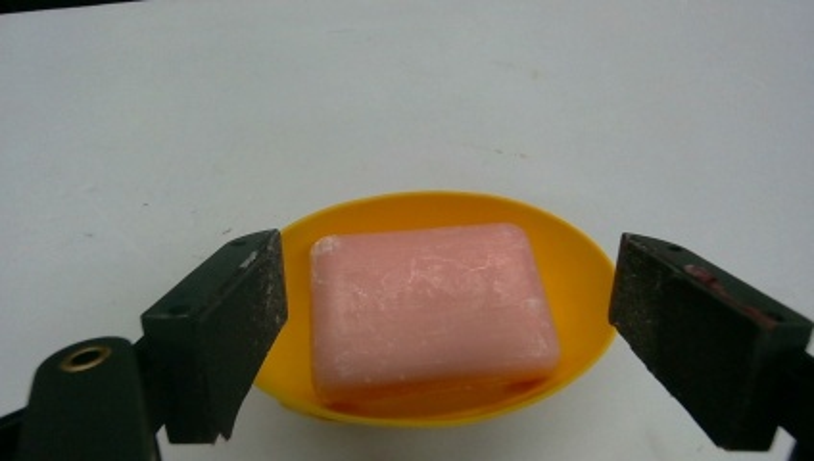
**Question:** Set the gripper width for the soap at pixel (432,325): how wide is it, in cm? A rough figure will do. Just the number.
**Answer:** 7

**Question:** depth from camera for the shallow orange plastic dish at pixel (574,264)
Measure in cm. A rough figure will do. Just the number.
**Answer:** 15

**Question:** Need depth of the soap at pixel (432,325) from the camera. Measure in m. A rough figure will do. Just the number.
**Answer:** 0.13

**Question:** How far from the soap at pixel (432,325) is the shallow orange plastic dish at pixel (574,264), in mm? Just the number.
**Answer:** 59

